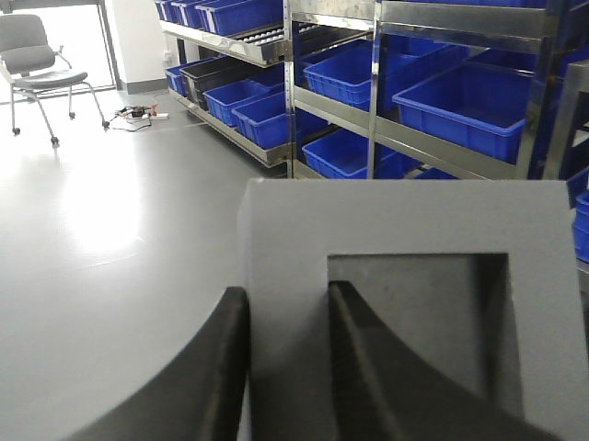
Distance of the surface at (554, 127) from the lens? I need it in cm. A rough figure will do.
112 cm or so.
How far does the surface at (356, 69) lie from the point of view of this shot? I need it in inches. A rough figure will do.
It's 88 in away.
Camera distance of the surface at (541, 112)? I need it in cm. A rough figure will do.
Estimated at 115 cm.
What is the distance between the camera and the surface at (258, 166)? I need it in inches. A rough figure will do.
111 in.
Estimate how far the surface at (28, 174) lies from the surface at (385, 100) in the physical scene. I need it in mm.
They're about 2328 mm apart.
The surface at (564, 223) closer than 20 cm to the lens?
Yep
